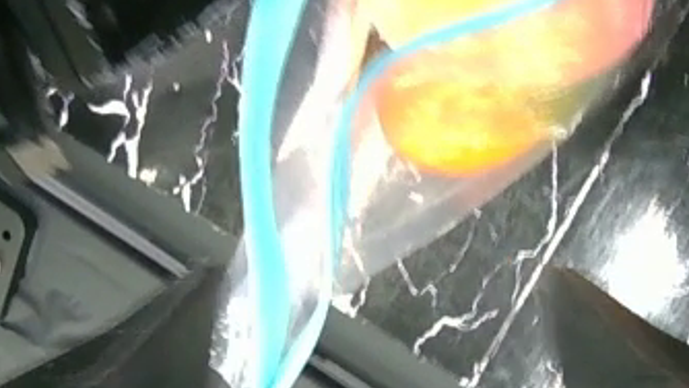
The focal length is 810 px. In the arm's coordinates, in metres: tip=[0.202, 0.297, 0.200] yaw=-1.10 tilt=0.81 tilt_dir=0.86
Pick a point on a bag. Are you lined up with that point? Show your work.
Bag: pixel (446, 34)
Going straight down, the gripper lands at: (566, 170)
Offset right in the image: about 0.001 m
Offset up in the image: about 0.048 m
Image right, in the arm's axes = (cos(yaw), sin(yaw)) = (cos(-1.10), sin(-1.10)) = (0.454, -0.891)
Image up, in the arm's axes = (-sin(yaw), cos(yaw)) = (0.891, 0.454)
Move = offset right * image right + offset up * image up = 0.001 * (0.454, -0.891) + 0.048 * (0.891, 0.454) = (0.043, 0.021) m
Target = tip + move = (0.202, 0.297) + (0.043, 0.021) = (0.245, 0.318) m
Distance to move = sqrt(0.043^2 + 0.021^2) = 0.048 m
Lined up (within 0.02 m)? 0.048 >= 0.02, so no
